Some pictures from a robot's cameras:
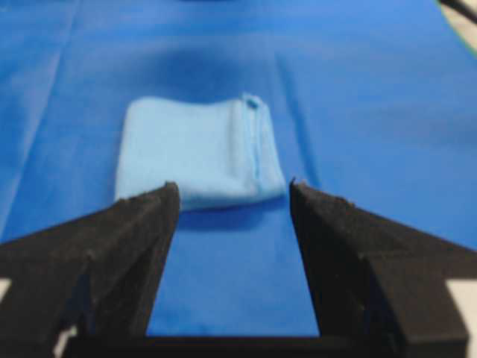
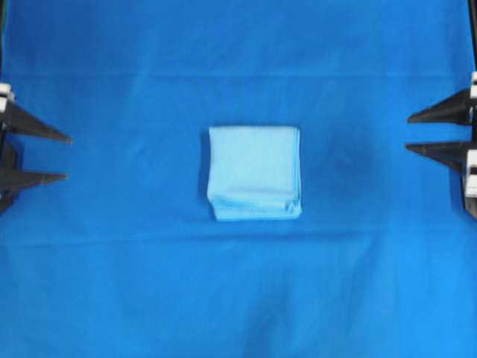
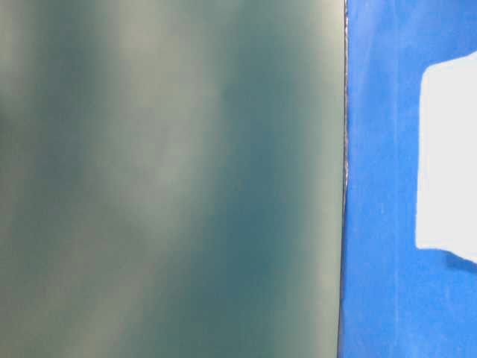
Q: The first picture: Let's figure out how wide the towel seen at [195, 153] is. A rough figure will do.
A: 0.15 m
